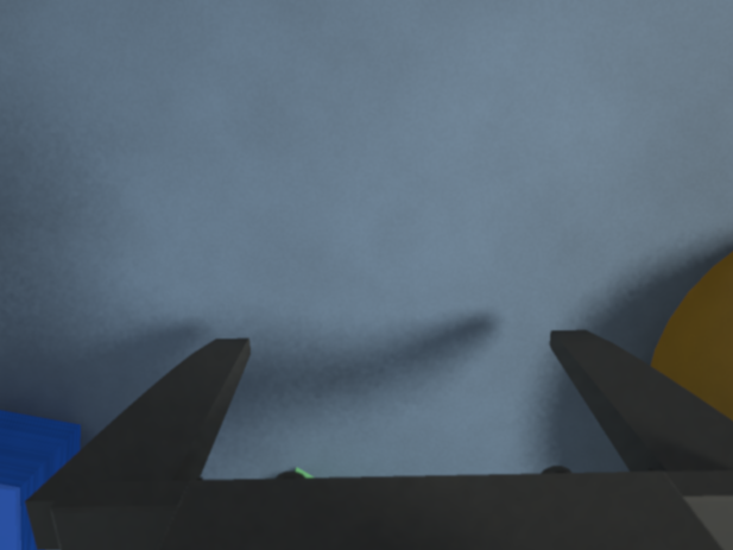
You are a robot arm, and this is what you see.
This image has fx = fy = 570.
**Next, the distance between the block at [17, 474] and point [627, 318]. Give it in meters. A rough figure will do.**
About 0.17 meters apart.

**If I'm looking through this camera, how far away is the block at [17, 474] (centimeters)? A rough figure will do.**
About 16 centimeters.

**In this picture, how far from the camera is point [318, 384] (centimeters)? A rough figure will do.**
Approximately 17 centimeters.

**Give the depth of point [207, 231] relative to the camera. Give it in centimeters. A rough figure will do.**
The camera is 16 centimeters from point [207, 231].

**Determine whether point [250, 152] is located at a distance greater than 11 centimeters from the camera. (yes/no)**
yes

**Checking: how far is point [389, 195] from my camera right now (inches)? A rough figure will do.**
Roughly 6 inches.

